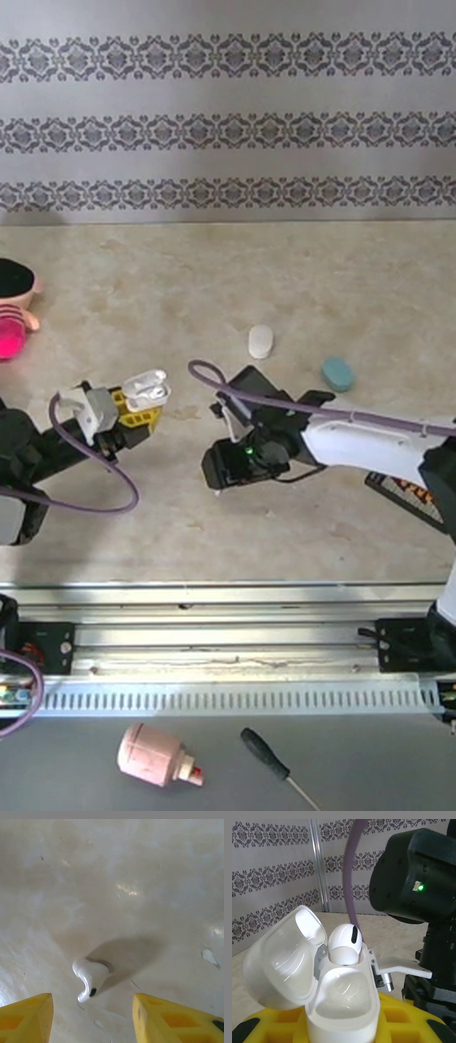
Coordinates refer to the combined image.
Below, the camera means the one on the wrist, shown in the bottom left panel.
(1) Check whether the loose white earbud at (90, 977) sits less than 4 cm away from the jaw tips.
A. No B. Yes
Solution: B. Yes
